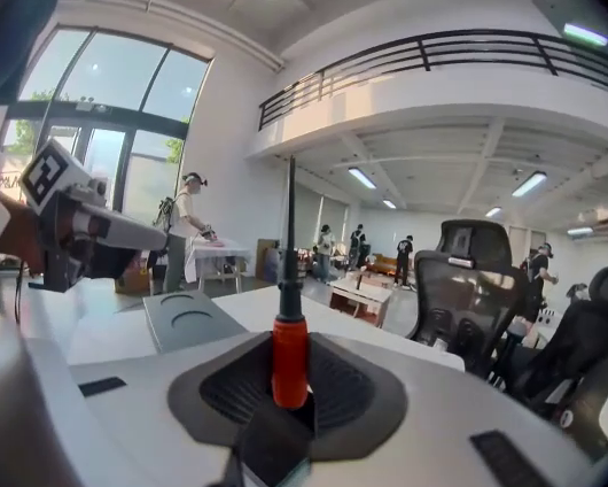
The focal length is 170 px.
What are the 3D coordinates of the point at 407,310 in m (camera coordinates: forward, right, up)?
(3.075, 2.092, -1.333)

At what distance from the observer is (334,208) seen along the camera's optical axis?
5811 millimetres

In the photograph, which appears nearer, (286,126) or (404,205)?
(286,126)

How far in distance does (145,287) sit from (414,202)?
22.490 ft

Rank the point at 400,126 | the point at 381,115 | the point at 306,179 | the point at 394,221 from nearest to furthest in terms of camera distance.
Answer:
the point at 381,115
the point at 400,126
the point at 306,179
the point at 394,221

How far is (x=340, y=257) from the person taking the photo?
586.4 cm

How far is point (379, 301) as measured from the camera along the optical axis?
1592mm

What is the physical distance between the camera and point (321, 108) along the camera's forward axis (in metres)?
2.006

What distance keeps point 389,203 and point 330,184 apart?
1.907 m

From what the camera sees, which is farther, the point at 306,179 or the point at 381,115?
the point at 306,179

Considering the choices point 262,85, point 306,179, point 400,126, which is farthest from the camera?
point 306,179

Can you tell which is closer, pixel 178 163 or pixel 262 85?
pixel 178 163

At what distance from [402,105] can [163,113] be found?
3703 millimetres

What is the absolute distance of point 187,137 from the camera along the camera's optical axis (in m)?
2.385

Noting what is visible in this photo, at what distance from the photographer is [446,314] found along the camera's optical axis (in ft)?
2.125

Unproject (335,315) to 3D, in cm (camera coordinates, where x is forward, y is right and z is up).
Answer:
(56.9, 11.1, -24.7)

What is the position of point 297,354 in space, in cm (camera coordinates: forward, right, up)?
(8.9, -0.3, -6.4)

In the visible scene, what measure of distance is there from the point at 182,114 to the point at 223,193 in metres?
1.757

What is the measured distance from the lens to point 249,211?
3.562m

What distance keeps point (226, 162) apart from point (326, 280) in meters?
3.747

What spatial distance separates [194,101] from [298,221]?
377.2 cm

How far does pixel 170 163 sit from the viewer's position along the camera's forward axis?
2490mm

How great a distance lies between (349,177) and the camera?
14.600 feet
